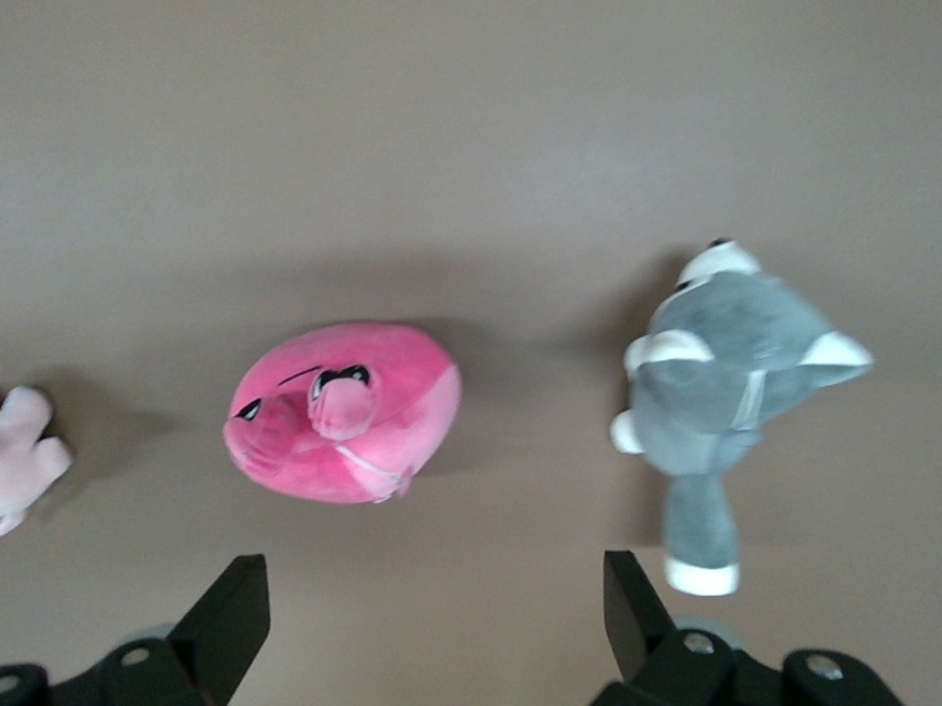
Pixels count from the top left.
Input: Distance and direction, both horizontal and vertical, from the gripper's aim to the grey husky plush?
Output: Right: 182 millimetres; up: 40 millimetres
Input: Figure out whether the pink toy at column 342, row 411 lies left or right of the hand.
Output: Left
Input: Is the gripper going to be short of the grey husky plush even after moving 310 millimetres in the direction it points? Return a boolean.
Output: False
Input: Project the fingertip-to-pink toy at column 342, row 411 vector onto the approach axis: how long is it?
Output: 186 millimetres
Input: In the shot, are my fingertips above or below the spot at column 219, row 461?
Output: Below
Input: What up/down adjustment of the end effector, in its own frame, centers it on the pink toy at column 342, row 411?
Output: Up: 4 millimetres
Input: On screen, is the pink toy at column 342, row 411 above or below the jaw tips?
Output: Above
